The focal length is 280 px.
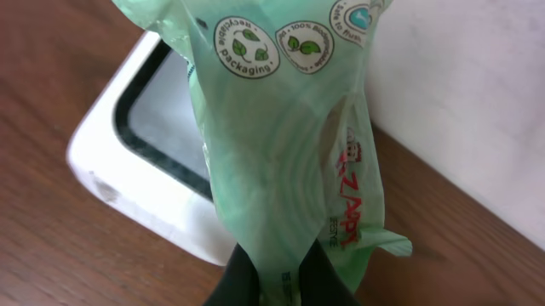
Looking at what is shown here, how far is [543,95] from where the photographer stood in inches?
5.76

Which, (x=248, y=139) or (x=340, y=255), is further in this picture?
(x=340, y=255)

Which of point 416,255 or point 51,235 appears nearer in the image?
point 51,235

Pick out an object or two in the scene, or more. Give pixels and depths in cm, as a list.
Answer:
- scanner (128, 184): 10.4 cm
- green packet (285, 161): 6.9 cm

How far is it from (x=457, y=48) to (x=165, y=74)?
152 mm

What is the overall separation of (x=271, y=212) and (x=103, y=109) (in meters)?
0.080

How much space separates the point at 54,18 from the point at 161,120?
13.3cm

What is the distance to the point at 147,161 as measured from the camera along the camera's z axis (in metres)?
0.105

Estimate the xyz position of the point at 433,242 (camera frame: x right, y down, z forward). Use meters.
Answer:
(0.128, 0.072, 0.215)

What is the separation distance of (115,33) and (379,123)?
0.680 ft

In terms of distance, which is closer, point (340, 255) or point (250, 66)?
point (250, 66)

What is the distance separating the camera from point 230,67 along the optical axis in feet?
0.223

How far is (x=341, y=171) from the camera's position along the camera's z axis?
91 millimetres

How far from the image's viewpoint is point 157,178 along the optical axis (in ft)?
0.343

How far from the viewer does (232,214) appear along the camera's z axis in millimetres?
69

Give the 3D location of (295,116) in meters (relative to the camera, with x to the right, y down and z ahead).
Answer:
(0.007, -0.009, 0.070)

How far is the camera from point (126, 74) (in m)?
0.110

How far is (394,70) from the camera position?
18.2cm
